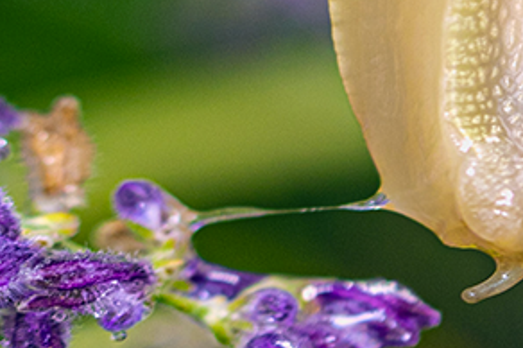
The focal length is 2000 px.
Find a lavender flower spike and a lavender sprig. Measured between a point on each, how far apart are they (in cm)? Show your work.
Lavender flower spike: pixel (20, 264), depth ≈ 10.2 cm
Lavender sprig: pixel (271, 305), depth ≈ 11.0 cm
Offset in the image plane ≈ 1.3 cm
Depth offset = 11.0 - 10.2 = 0.8 cm
Distance = √(offset in the image plane² + depth offset²) = √(1.3² + 0.8²) = 1.5 cm
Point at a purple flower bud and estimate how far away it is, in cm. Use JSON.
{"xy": [373, 311], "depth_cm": 11.2}
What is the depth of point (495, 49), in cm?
11.6
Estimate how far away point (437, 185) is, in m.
0.117
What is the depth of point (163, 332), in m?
0.142
